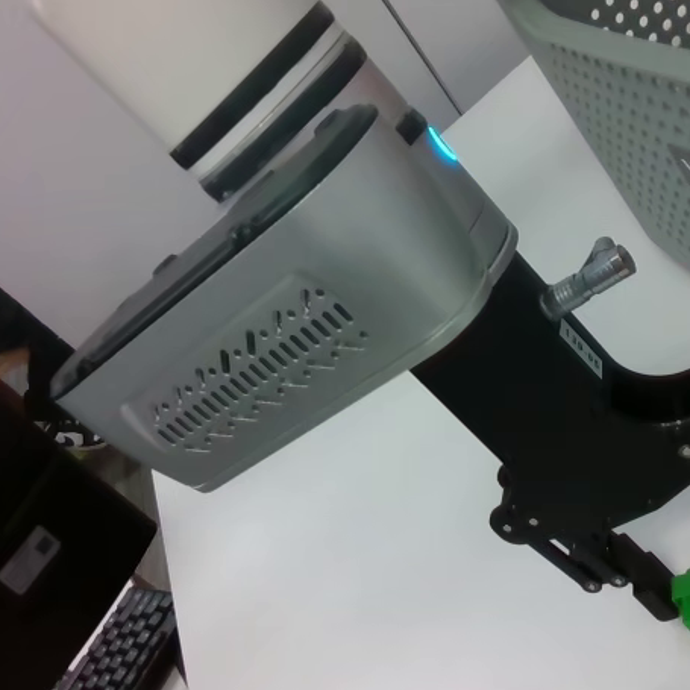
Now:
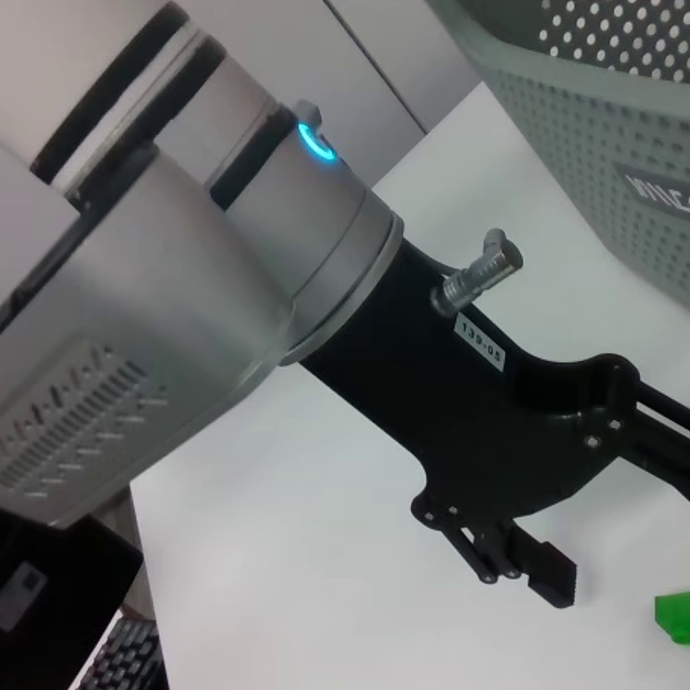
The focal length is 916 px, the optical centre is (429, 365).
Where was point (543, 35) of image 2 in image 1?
[595, 14]
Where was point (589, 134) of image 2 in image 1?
[645, 115]
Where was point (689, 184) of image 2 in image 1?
out of view
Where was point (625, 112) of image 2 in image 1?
[689, 92]
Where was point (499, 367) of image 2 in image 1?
moved
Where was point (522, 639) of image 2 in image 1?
[547, 631]
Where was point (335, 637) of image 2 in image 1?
[353, 618]
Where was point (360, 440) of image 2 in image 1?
[384, 421]
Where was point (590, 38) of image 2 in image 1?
[643, 20]
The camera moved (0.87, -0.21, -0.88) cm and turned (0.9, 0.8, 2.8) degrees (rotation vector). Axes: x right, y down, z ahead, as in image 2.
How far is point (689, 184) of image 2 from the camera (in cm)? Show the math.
Match in image 1: out of view, so can't triangulate
Depth: about 29.4 cm
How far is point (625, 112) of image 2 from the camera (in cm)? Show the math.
Match in image 1: (689, 92)
Lens distortion: small
Without the rotation = (689, 92) rotated by (-0.9, -0.8, -2.8) degrees = (661, 97)
Parallax in x = 661 - 625 = 36 px
Pixels from centre = 661 - 429 = 232 px
Depth = (focal length * move right - pixels from centre * move ahead) / parallax = (916 * 0.87 - 232 * (-0.88)) / 36 = (796.92 - (-204.16)) / 36 = 1001.08 / 36 = 27.8 cm
